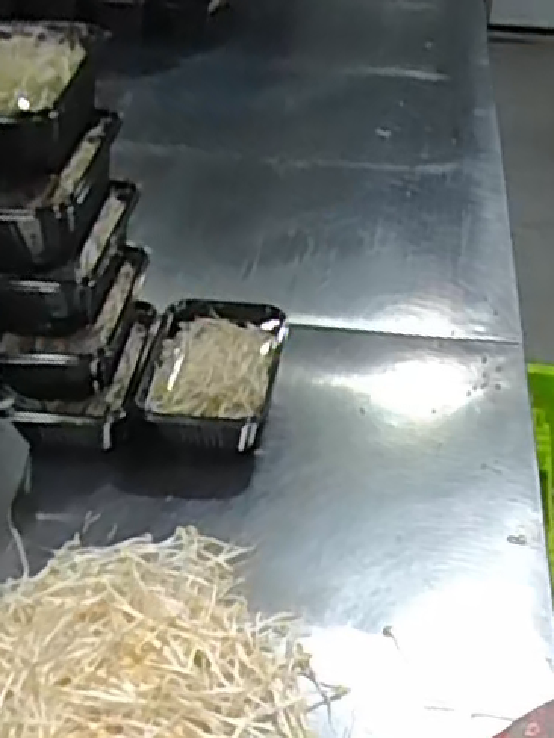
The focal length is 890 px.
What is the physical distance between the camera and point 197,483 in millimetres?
824

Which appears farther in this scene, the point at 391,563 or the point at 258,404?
the point at 258,404

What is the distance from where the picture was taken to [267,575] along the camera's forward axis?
734 millimetres

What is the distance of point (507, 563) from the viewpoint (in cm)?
74.0

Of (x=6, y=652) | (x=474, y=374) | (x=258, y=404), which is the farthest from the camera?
(x=474, y=374)

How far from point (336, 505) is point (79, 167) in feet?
1.148

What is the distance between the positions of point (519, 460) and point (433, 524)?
13.0 centimetres

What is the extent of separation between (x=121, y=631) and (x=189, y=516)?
156mm

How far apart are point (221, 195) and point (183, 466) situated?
0.478 metres

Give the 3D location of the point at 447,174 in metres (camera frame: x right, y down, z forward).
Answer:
(0.248, -0.277, 1.303)

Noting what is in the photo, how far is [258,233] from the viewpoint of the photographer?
3.787 ft

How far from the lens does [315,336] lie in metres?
1.039

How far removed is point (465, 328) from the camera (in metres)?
1.055

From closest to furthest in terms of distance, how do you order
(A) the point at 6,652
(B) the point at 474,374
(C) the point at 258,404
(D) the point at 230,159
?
(A) the point at 6,652 → (C) the point at 258,404 → (B) the point at 474,374 → (D) the point at 230,159

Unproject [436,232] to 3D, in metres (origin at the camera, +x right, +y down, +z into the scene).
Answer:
(0.212, -0.178, 1.181)

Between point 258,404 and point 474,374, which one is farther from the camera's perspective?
point 474,374

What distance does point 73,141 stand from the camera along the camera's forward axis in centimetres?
70.9

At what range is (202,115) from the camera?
1.515 m

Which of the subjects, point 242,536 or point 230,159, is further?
point 230,159

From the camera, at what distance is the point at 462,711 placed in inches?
24.65

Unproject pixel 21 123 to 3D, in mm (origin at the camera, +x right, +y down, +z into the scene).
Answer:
(-171, -165, 665)

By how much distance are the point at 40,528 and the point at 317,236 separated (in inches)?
21.40

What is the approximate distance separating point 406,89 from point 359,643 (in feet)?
3.556
